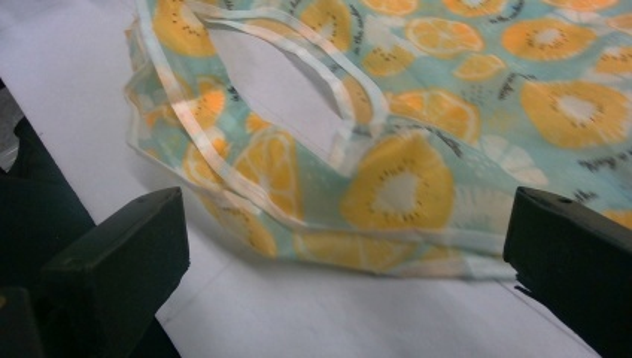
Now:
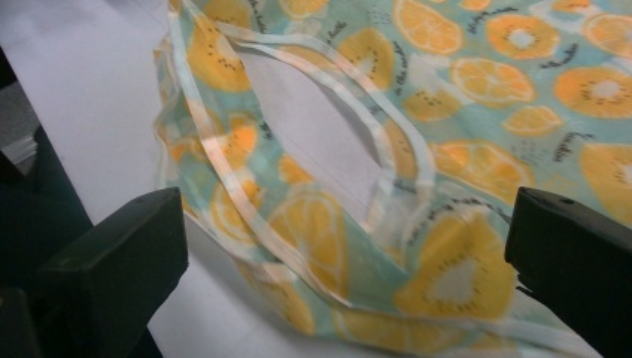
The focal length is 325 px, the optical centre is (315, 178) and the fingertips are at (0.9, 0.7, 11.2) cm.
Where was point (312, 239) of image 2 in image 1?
[270, 171]
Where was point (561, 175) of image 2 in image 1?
[503, 110]
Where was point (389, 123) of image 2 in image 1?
[348, 77]
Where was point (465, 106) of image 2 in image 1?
[418, 58]
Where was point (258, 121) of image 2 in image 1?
[226, 85]
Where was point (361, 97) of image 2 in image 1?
[322, 58]
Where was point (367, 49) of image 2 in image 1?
[326, 15]
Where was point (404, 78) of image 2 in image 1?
[361, 37]
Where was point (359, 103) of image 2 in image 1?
[320, 63]
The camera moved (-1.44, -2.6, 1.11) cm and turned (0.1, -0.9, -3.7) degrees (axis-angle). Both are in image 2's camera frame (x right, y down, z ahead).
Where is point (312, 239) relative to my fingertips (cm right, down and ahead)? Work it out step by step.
Same point in image 1: (270, 171)
Lens distortion: small
Corrected for the turn = (270, 171) rotated by (-0.1, 0.9, 3.7) degrees = (276, 169)
Parallax in y = 169 - 239 = -70 px
Pixels from centre = 169 - 178 = -9 px
Depth = (focal length * move down - pixels from centre * move ahead) / parallax = (325 * (-2.6) - (-9) * 1.11) / (-70) = (-845 - (-9.99)) / (-70) = -835.01 / (-70) = 11.9 cm
Right of the camera = (x - centre x) * depth / focal length = (312 - 315) * 11.9 / 325 = -0.1 cm
Down from the camera = (y - centre y) * depth / focal length = (239 - 178) * 11.9 / 325 = 2.2 cm
From the fingertips = (right, down, depth) - fingertips = (-0.1, 2.2, 11.9) - (0.9, 0.7, 11.2) = (-1.0, 1.5, 0.7) cm
Between the fingers? maybe
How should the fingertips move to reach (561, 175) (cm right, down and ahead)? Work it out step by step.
Same point in image 1: (503, 110)
Lens distortion: small
Corrected for the turn = (503, 110) rotated by (-0.1, 0.9, 3.7) degrees = (514, 123)
Parallax in y = 123 - 175 = -52 px
Pixels from centre = 123 - 178 = -55 px
Depth = (focal length * move down - pixels from centre * move ahead) / parallax = (325 * (-2.6) - (-55) * 1.11) / (-52) = (-845 - (-61.05)) / (-52) = -783.95 / (-52) = 15.1 cm
Right of the camera = (x - centre x) * depth / focal length = (561 - 315) * 15.1 / 325 = 11.4 cm
Down from the camera = (y - centre y) * depth / focal length = (175 - 178) * 15.1 / 325 = -0.1 cm
From the fingertips = (right, down, depth) - fingertips = (11.4, -0.1, 15.1) - (0.9, 0.7, 11.2) = (10.5, -0.8, 3.9) cm
Between the fingers? no
